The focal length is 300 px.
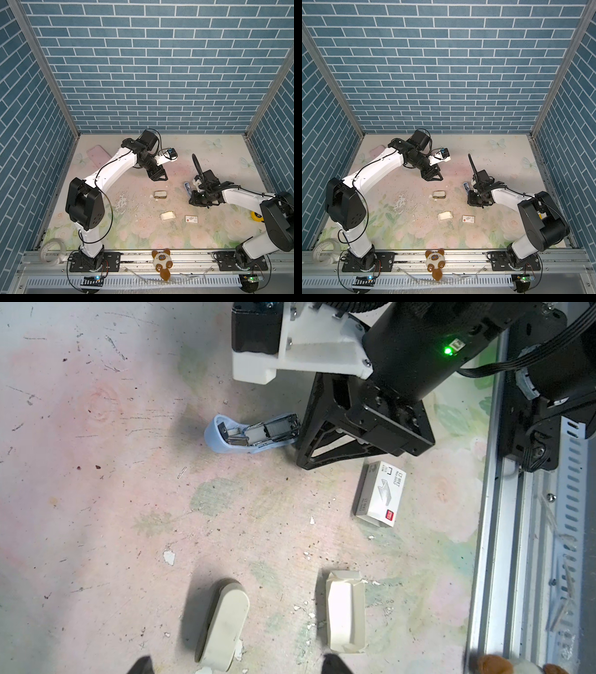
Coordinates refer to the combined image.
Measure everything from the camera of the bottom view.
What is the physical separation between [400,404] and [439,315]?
50 mm

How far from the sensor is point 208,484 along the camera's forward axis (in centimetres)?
26.5

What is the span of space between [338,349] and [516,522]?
0.998 feet

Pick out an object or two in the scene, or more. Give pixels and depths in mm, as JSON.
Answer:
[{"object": "white card tray", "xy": [345, 610], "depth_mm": 288}, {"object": "white sleeve", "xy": [380, 492], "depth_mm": 311}]

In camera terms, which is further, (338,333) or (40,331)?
(40,331)

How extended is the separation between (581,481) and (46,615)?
22.68 inches

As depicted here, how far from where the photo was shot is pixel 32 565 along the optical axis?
20.2cm

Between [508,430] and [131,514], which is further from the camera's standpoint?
[508,430]

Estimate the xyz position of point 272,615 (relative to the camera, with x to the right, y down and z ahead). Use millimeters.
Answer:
(-25, 108, 269)

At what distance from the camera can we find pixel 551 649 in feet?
1.213

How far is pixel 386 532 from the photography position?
326 mm

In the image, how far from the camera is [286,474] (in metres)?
0.295

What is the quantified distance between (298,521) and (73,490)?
0.663 ft

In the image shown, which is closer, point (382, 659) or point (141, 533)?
point (141, 533)

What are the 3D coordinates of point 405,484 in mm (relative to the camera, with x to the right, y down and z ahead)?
(106, -2, 344)

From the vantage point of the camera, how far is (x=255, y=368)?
0.198 metres

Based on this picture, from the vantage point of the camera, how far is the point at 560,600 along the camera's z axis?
38.6 cm

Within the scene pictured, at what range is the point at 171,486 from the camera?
25.3 centimetres
